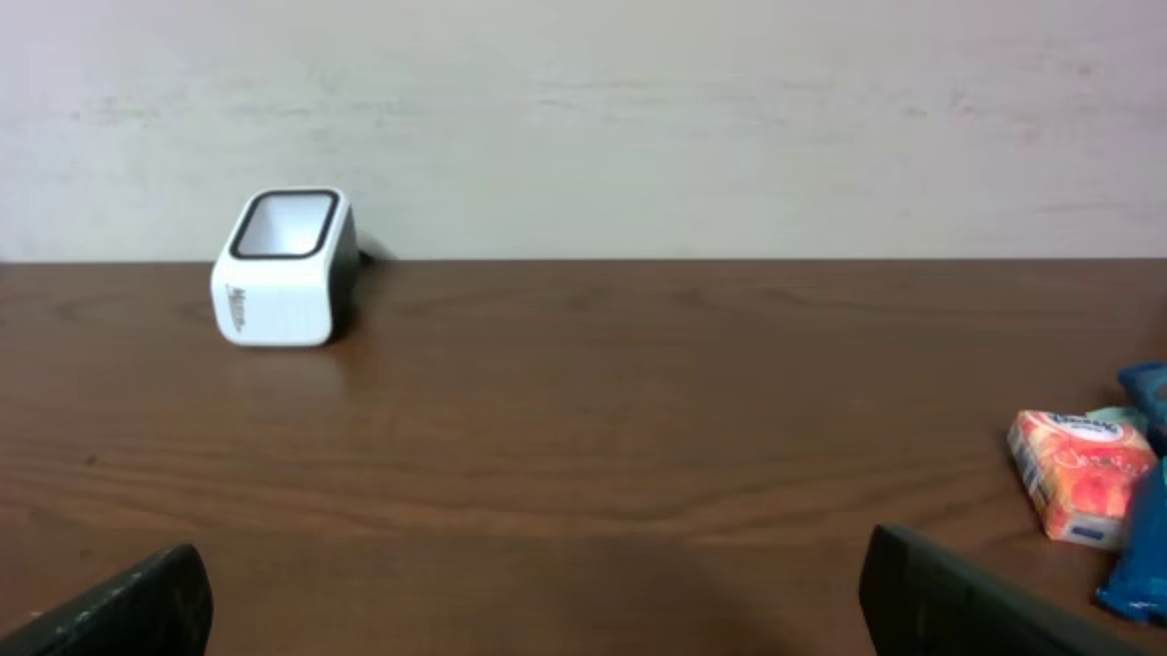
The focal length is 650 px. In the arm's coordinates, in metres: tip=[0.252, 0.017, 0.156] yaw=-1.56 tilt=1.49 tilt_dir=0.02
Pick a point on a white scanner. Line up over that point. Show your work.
White scanner: pixel (284, 269)
Spot straight below the gripper: below the image
Error right in the image ≈ -0.174 m
Error up in the image ≈ 0.360 m
Image right, in the arm's axes = (cos(yaw), sin(yaw)) = (cos(-1.56), sin(-1.56)) = (0.011, -1.000)
Image up, in the arm's axes = (-sin(yaw), cos(yaw)) = (1.000, 0.011)
Move = error right · image right + error up · image up = -0.174 · (0.011, -1.000) + 0.360 · (1.000, 0.011) = (0.358, 0.178) m
New position = tip + move = (0.252, 0.017) + (0.358, 0.178) = (0.610, 0.195) m
Length of the move = √(0.358² + 0.178²) = 0.400 m
Lined up before moving (within 0.02 m)? 0.400 ≥ 0.02, so no
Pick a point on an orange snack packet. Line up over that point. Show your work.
Orange snack packet: pixel (1082, 475)
Spot straight below the gripper: below the image
Error right in the image ≈ 0.255 m
Error up in the image ≈ 0.173 m
Image right, in the arm's axes = (cos(yaw), sin(yaw)) = (cos(-1.56), sin(-1.56)) = (0.011, -1.000)
Image up, in the arm's axes = (-sin(yaw), cos(yaw)) = (1.000, 0.011)
Move = error right · image right + error up · image up = 0.255 · (0.011, -1.000) + 0.173 · (1.000, 0.011) = (0.176, -0.253) m
New position = tip + move = (0.252, 0.017) + (0.176, -0.253) = (0.428, -0.236) m
Length of the move = √(0.176² + (-0.253)²) = 0.308 m
Lined up before moving (within 0.02 m)? 0.308 ≥ 0.02, so no
